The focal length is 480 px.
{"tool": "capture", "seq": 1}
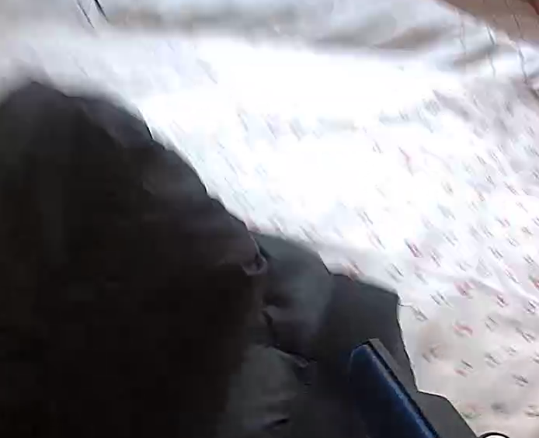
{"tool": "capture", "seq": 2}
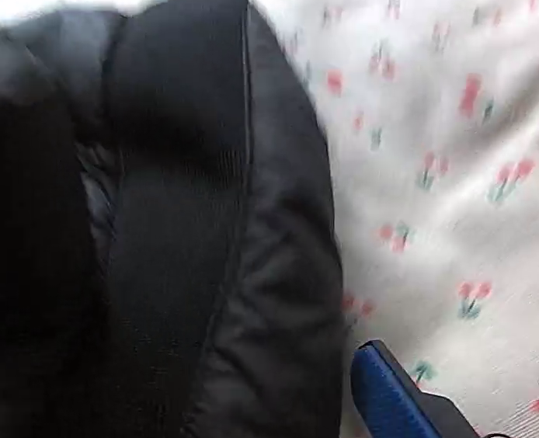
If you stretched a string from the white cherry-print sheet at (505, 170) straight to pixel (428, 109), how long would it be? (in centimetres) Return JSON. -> {"answer_cm": 4.8}
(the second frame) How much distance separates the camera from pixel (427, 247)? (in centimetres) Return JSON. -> {"answer_cm": 18.0}
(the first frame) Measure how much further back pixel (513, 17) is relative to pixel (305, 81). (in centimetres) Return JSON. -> {"answer_cm": 20.6}
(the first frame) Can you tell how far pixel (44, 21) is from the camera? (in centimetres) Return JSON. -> {"answer_cm": 70.5}
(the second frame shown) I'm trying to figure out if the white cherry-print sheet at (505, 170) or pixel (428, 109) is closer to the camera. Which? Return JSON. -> {"answer": "white cherry-print sheet at (505, 170)"}
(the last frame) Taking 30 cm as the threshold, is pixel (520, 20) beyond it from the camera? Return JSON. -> {"answer": false}
